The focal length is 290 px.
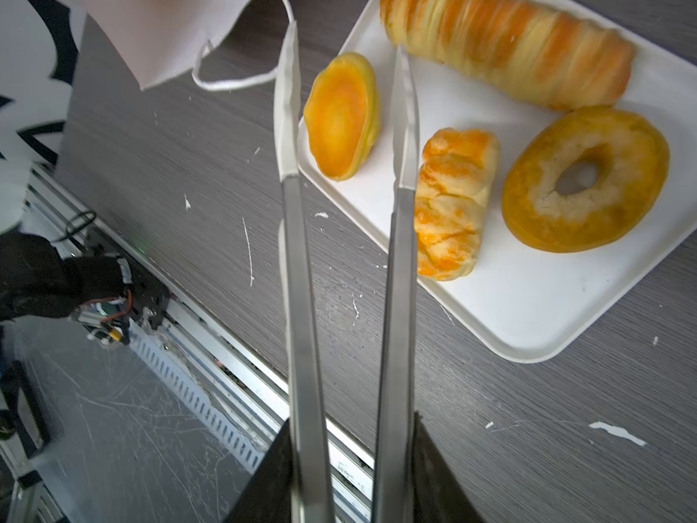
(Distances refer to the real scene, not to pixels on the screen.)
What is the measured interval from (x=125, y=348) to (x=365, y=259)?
410mm

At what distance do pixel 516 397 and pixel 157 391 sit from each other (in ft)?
1.509

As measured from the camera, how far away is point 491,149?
0.211 m

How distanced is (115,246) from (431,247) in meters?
0.471

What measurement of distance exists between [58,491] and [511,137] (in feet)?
2.934

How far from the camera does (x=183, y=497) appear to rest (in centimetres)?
41.1

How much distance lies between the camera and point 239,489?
1.209 feet

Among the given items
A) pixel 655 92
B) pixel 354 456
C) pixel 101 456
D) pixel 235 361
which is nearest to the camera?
pixel 655 92

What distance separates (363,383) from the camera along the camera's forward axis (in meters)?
0.303

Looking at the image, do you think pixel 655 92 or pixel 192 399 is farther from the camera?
pixel 192 399

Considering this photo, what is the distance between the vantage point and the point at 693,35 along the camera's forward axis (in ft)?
0.649

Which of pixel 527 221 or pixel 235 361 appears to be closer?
pixel 527 221

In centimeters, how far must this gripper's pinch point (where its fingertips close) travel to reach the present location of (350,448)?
25.6

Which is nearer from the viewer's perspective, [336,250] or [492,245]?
[492,245]

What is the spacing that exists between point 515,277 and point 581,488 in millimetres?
167

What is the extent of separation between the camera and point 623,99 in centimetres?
21.1

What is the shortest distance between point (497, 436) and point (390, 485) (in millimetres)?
245

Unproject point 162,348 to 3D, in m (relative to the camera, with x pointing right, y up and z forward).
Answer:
(-0.257, -0.114, 0.409)

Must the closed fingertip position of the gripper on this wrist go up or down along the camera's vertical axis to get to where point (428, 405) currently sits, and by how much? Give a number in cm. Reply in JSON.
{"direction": "down", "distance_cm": 7.9}

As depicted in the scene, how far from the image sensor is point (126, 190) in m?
0.444

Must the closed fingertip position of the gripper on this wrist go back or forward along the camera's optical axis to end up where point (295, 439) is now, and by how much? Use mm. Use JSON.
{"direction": "back", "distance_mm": 21}

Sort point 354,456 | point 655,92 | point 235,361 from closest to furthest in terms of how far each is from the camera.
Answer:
point 655,92 → point 354,456 → point 235,361

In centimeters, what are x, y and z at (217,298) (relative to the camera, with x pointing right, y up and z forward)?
(-16.9, -4.5, 38.1)

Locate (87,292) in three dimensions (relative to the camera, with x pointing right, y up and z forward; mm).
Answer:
(-337, -37, 383)

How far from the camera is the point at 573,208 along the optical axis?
19.6 centimetres

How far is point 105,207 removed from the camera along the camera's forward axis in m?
0.466

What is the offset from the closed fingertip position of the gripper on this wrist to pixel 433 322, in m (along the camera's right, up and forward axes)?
(0.080, -0.003, 0.179)
